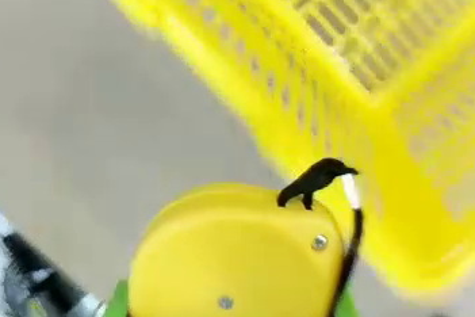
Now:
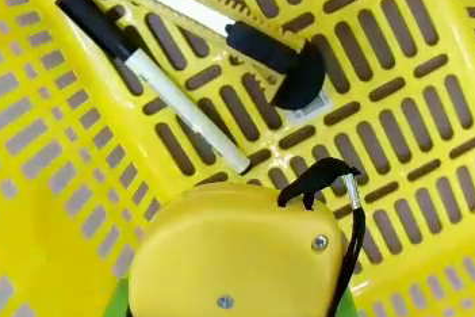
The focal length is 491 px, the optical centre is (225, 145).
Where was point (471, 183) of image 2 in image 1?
out of view
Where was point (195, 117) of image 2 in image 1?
out of view
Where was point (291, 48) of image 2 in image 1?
out of view
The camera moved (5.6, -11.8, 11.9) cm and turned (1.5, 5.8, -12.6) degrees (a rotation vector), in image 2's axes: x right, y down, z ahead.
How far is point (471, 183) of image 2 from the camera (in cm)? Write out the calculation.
Match in image 1: out of view, so can't triangulate
Estimated depth ≈ 26.8 cm
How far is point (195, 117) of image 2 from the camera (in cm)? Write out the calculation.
Match in image 1: out of view, so can't triangulate
Estimated depth ≈ 25.2 cm
